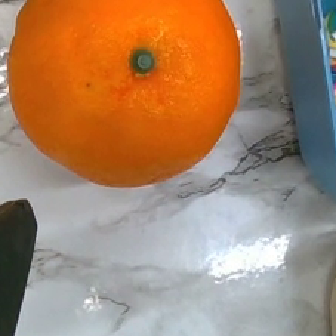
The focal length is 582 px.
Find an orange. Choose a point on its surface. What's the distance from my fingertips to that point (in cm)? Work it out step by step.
Where the fingertips would meet: at (183, 257), depth ≈ 14.9 cm
Orange: at (125, 64), depth ≈ 15.9 cm
Forward = object depth - fingertip depth = 15.9 - 14.9 = 1.0 cm
Right of the fingertips ≈ -1.6 cm
Down from the fingertips ≈ -5.2 cm
Distance = √(forward² + right² + down²) = √(1.0² + (-1.6)² + (-5.2)²) = 5.5 cm
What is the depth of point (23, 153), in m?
0.223
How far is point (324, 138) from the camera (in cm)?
21.4
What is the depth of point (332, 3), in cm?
23.6
